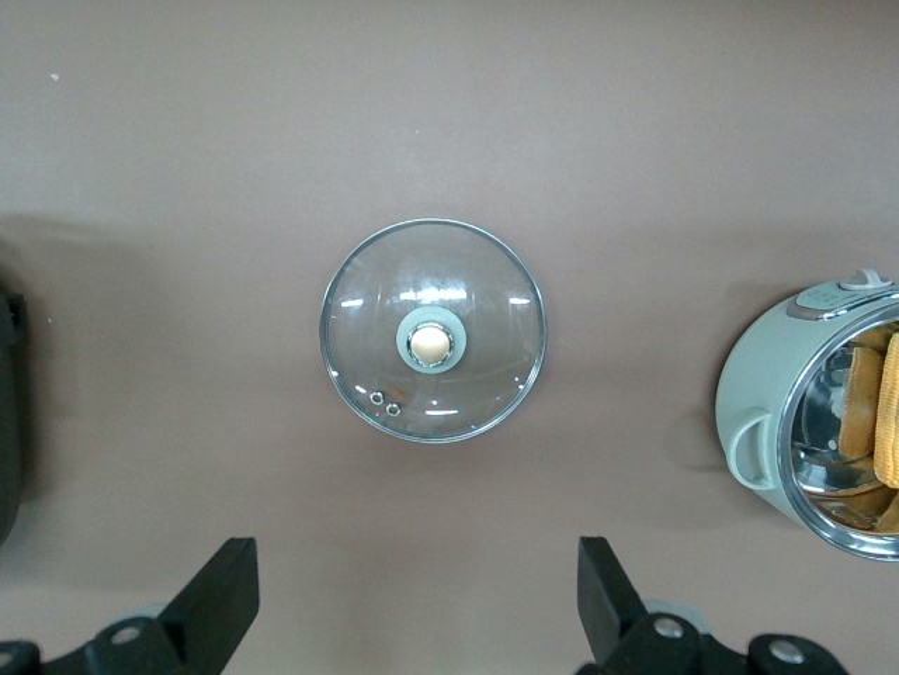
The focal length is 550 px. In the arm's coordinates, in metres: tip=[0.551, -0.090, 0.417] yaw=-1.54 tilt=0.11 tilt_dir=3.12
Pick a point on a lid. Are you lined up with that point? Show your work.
Lid: at (431, 329)
Spot straight below the gripper: (445, 332)
Offset right in the image ≈ -0.013 m
Offset up in the image ≈ 0.003 m
Image right, in the arm's axes = (cos(yaw), sin(yaw)) = (cos(-1.54), sin(-1.54)) = (0.031, -1.000)
Image up, in the arm's axes = (-sin(yaw), cos(yaw)) = (1.000, 0.031)
Move = offset right × image right + offset up × image up = -0.013 × (0.031, -1.000) + 0.003 × (1.000, 0.031) = (0.003, 0.013) m
Target = tip + move = (0.551, -0.090) + (0.003, 0.013) = (0.554, -0.077) m
Length of the move = √(0.003² + 0.013²) = 0.013 m
Lined up (within 0.02 m)? 0.013 < 0.02, so yes
